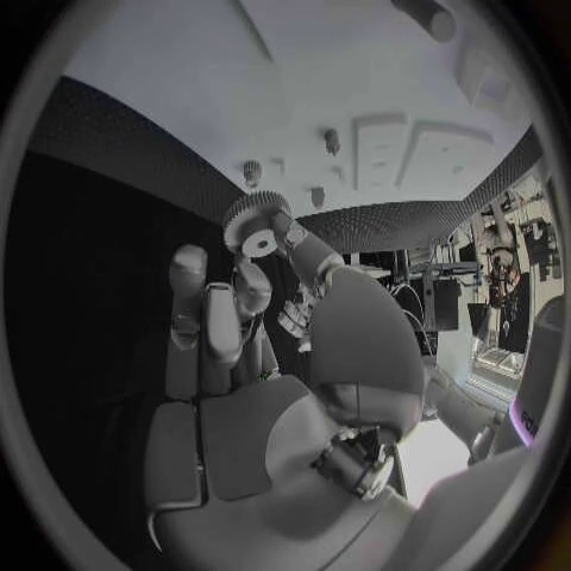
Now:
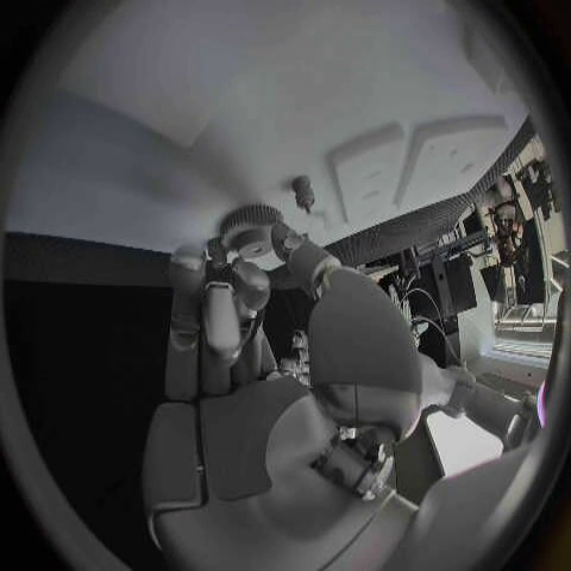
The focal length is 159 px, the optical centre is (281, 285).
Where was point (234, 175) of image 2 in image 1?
[290, 110]
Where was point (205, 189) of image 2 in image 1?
[265, 112]
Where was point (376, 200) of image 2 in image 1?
[382, 173]
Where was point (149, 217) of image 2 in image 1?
[212, 117]
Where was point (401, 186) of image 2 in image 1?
[403, 167]
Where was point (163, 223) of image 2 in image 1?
[219, 128]
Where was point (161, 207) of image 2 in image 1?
[226, 112]
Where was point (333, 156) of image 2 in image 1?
[355, 120]
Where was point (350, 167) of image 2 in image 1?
[367, 133]
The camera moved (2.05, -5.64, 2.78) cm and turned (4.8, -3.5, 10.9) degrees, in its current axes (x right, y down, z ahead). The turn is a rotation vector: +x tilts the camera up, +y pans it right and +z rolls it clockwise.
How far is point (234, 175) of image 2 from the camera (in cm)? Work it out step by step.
Match in image 1: (290, 110)
Lens distortion: too large to triangulate
Estimated depth ≈ 8.6 cm
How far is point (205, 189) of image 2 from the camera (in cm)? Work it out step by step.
Match in image 1: (265, 112)
Lens distortion: too large to triangulate
Estimated depth ≈ 8.8 cm
